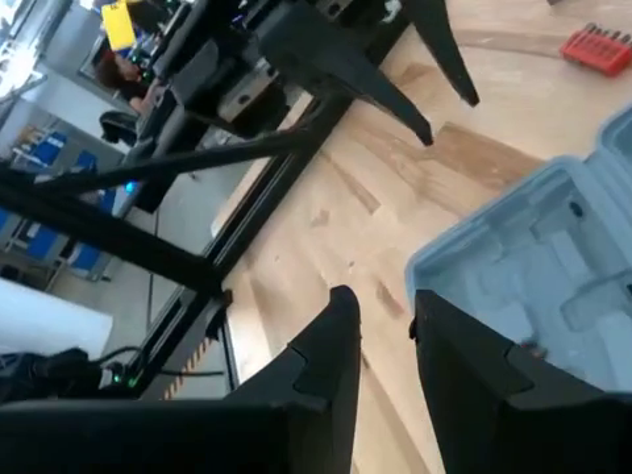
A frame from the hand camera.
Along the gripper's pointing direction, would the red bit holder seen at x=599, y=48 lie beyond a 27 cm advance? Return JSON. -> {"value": false}
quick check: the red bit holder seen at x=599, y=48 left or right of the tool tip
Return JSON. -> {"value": "right"}
